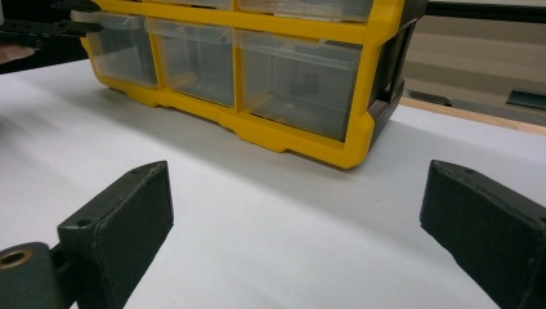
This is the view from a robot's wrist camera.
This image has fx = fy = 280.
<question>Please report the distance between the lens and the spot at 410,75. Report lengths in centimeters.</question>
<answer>The depth at the spot at 410,75 is 129.6 cm.</answer>
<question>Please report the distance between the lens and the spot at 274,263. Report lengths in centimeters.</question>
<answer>The depth at the spot at 274,263 is 17.0 cm.</answer>
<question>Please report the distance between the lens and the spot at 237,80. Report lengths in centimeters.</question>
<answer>The depth at the spot at 237,80 is 27.5 cm.</answer>
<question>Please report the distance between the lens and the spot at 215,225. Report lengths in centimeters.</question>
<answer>The depth at the spot at 215,225 is 19.3 cm.</answer>
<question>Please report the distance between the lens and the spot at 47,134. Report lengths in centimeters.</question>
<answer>The depth at the spot at 47,134 is 29.4 cm.</answer>
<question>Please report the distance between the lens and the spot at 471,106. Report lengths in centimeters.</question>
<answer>The depth at the spot at 471,106 is 121.6 cm.</answer>
